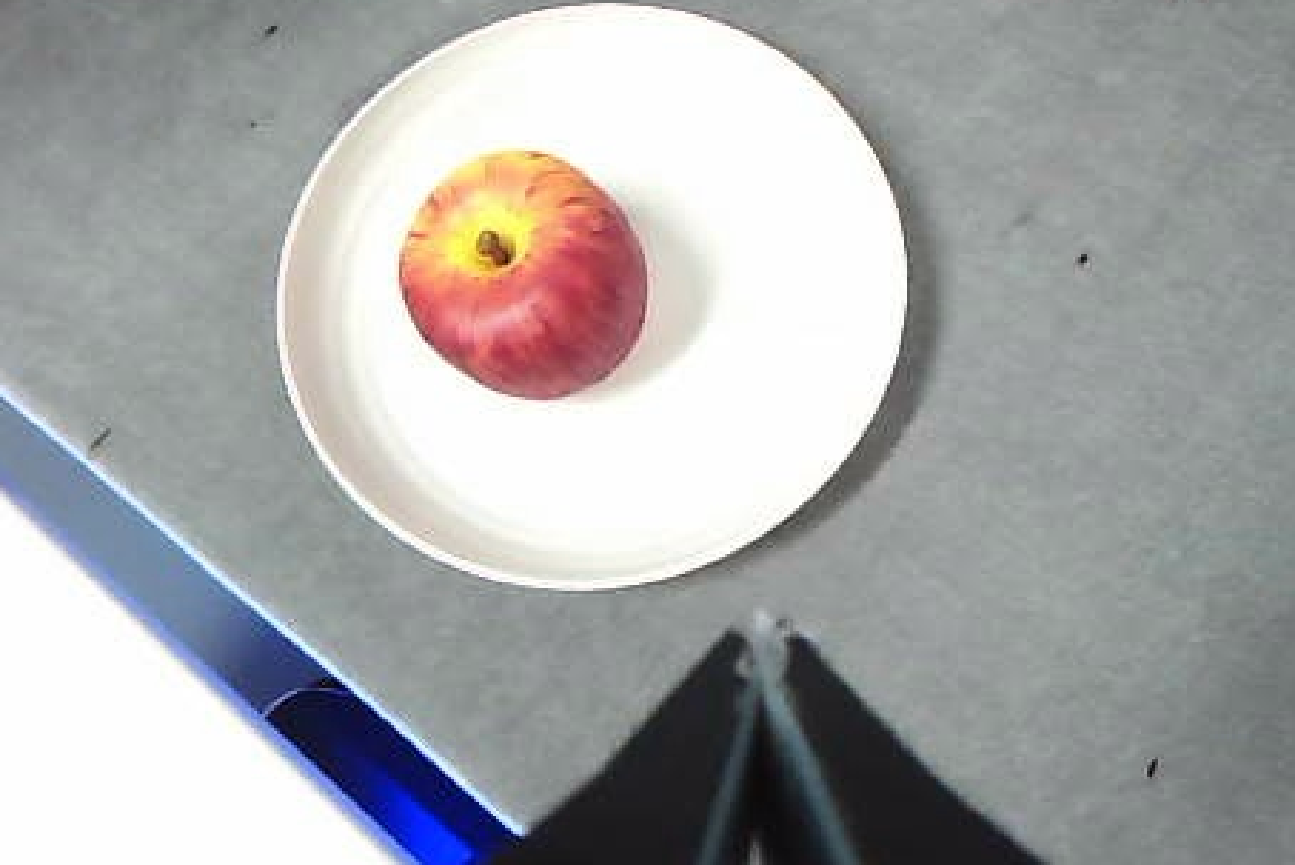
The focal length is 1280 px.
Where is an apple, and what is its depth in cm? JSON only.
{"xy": [520, 264], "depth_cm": 36.9}
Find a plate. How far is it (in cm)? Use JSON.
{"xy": [643, 478], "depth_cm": 40.8}
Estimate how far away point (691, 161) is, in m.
0.446
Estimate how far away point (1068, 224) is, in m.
0.439
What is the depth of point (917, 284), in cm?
43.5
